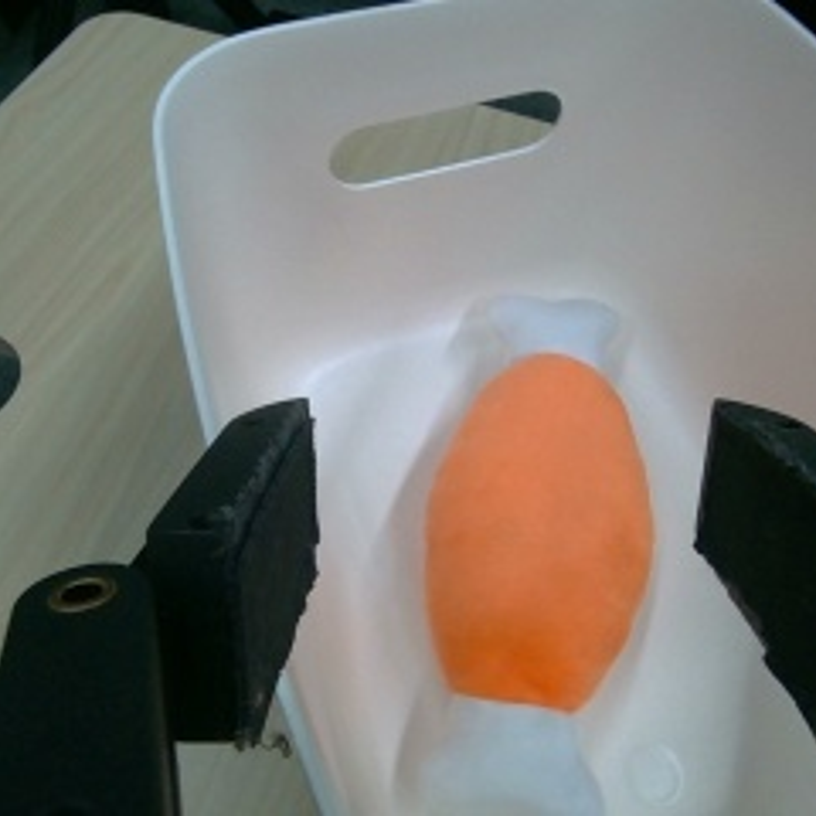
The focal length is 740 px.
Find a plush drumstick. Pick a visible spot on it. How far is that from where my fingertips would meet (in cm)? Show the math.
Where the fingertips would meet: pixel (508, 457), depth ≈ 11.4 cm
Plush drumstick: pixel (538, 511), depth ≈ 23.3 cm
Ahead = object depth - fingertip depth = 23.3 - 11.4 = 11.9 cm
Right of the fingertips ≈ 2.0 cm
Down from the fingertips ≈ 2.5 cm
Straight-line distance = sqrt(ahead^2 + right^2 + down^2) = sqrt(11.9^2 + 2.0^2 + 2.5^2) = 12.3 cm
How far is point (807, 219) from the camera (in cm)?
22.8
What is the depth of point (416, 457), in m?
0.29
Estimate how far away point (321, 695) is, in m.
0.25
